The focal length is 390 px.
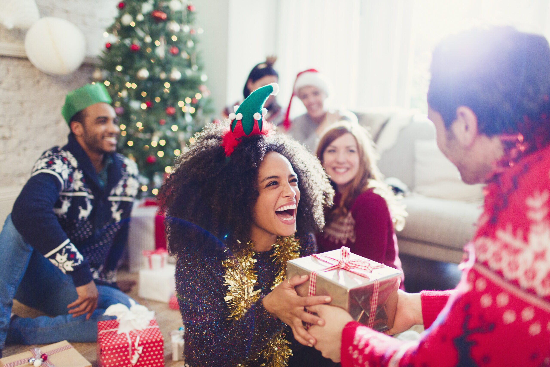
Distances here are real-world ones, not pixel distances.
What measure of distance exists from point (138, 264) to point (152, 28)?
80.7 inches

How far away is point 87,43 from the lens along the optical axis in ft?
12.3

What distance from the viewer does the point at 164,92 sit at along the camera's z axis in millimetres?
3504

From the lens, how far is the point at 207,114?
150 inches

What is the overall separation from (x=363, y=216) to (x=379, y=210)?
0.25ft

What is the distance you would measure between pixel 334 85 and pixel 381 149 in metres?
1.38

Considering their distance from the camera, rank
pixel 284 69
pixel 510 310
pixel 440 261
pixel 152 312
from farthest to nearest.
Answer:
pixel 284 69
pixel 440 261
pixel 152 312
pixel 510 310

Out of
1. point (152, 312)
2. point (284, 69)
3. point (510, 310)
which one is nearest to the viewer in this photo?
point (510, 310)

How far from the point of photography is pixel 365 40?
4.26 meters

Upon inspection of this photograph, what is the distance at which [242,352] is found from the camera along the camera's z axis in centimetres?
128

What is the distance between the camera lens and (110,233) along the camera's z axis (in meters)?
2.40

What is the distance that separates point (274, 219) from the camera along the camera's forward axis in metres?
1.35

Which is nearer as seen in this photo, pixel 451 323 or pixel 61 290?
pixel 451 323

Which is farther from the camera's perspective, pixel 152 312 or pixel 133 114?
pixel 133 114

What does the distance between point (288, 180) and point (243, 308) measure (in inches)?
18.3

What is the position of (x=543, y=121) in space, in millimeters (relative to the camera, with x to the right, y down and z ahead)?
(513, -119, 742)

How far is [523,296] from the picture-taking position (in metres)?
0.68

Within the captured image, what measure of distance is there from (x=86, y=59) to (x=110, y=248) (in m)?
2.16

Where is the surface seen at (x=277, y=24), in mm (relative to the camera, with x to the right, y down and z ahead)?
(29, -2037, 4973)

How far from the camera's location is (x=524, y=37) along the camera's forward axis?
2.46ft

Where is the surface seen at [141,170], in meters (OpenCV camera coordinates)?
(-1.19, -0.12, 3.45)

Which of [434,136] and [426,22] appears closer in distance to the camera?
[434,136]

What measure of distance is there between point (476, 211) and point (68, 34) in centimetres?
339
